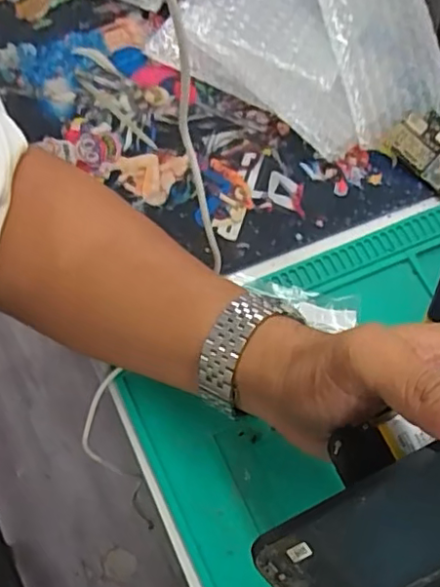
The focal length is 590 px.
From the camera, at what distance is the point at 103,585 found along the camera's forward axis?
3.359 ft

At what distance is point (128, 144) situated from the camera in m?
0.498

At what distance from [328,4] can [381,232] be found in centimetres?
16.3

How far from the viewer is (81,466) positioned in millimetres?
1159

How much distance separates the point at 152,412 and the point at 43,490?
89.5 centimetres

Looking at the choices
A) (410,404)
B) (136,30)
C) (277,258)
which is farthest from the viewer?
(136,30)

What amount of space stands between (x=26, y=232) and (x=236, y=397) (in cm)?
14.4

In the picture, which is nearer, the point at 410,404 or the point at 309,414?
the point at 410,404

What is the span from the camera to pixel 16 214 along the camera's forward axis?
0.356 meters

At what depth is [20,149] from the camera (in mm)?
382

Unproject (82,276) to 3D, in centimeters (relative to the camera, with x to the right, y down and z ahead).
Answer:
(-7.1, -0.3, 34.0)

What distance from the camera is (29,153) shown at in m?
0.385

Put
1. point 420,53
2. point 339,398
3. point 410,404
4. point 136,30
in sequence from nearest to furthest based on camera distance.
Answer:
point 410,404, point 339,398, point 420,53, point 136,30

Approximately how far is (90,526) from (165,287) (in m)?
0.916

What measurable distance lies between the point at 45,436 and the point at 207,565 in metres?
0.961

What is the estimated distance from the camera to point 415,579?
223 millimetres

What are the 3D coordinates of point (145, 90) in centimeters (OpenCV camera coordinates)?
(-5.1, -14.0, 51.9)

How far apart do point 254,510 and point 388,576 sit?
122 millimetres

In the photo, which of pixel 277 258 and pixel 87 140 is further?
pixel 87 140

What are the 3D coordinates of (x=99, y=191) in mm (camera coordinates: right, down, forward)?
(-65, -49, 374)

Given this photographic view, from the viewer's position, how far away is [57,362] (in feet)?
4.343

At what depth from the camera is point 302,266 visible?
16.62 inches
